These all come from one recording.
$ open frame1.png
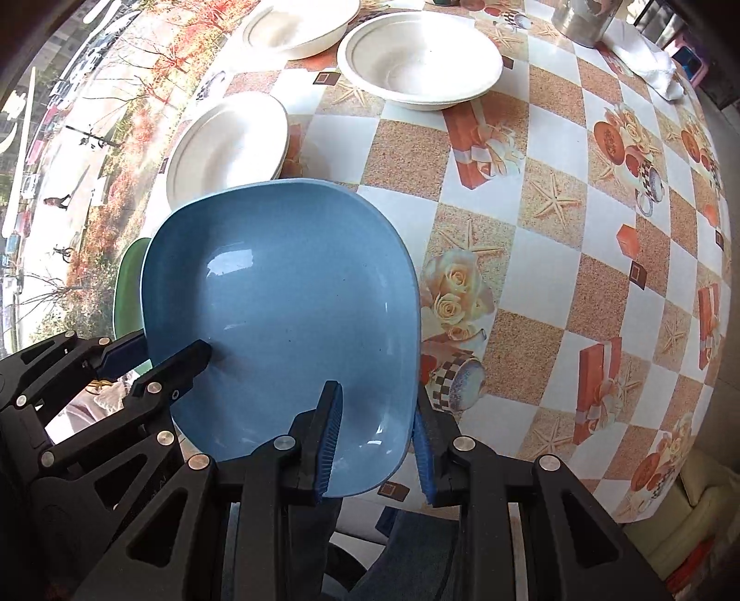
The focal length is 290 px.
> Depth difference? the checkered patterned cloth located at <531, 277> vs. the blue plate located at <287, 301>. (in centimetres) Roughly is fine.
10
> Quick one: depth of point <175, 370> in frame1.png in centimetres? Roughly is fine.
12
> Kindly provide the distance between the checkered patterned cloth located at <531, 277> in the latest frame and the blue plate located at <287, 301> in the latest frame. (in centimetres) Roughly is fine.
22
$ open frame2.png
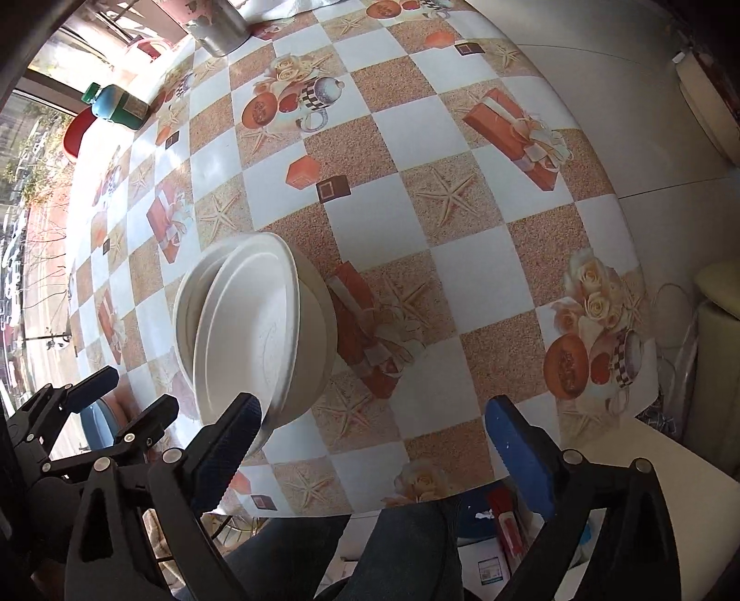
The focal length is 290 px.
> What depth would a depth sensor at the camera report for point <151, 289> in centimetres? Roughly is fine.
27
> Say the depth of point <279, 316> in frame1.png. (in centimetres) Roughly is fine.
14
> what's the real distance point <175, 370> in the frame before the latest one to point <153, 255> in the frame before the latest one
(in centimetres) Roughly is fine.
7
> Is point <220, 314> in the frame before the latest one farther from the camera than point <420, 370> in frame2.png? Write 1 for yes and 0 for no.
0
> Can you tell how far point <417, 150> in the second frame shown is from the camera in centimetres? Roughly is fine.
22
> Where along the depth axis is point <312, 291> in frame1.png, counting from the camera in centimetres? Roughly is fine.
13
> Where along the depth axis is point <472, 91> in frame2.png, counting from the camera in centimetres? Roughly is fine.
20
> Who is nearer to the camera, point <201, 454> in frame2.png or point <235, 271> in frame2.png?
point <201, 454> in frame2.png
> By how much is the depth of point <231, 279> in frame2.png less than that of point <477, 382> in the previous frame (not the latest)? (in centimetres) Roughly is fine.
6
